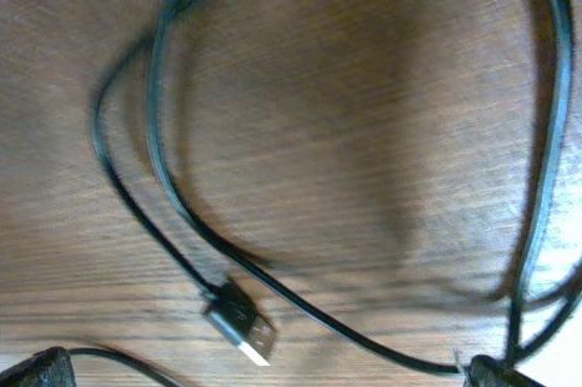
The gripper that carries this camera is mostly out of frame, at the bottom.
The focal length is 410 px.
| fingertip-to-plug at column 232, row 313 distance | 1.6 inches |
